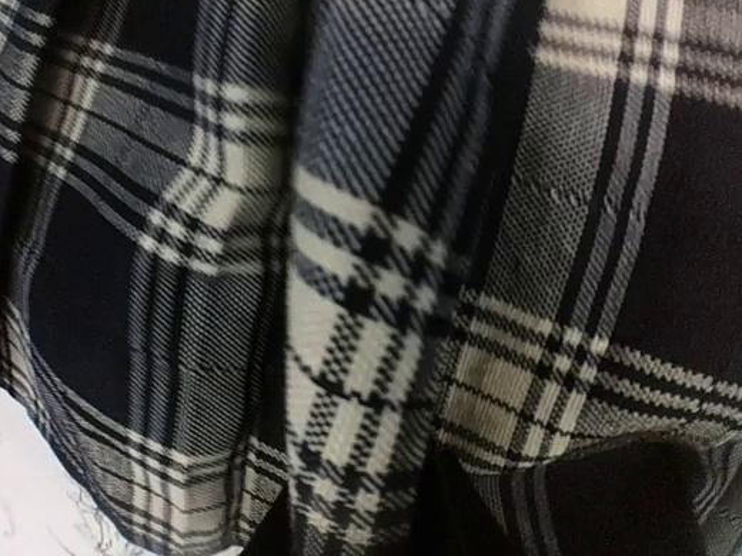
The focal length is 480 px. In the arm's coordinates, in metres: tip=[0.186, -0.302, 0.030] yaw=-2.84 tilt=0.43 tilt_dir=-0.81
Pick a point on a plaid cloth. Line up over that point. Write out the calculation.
Plaid cloth: pixel (220, 278)
Where the gripper would land: (378, 473)
Error right in the picture: about -0.028 m
Error up in the picture: about 0.043 m
Picture right, in the arm's axes = (cos(yaw), sin(yaw)) = (cos(-2.84), sin(-2.84)) = (-0.955, -0.297)
Picture up, in the arm's axes = (-sin(yaw), cos(yaw)) = (0.297, -0.955)
Move = error right * picture right + error up * picture up = -0.028 * (-0.955, -0.297) + 0.043 * (0.297, -0.955) = (0.040, -0.033) m
Goal = tip + move = (0.186, -0.302) + (0.040, -0.033) = (0.226, -0.335) m
Distance to move = sqrt(0.040^2 + (-0.033)^2) = 0.052 m
Lined up already (within 0.02 m)? 0.052 >= 0.02, so no
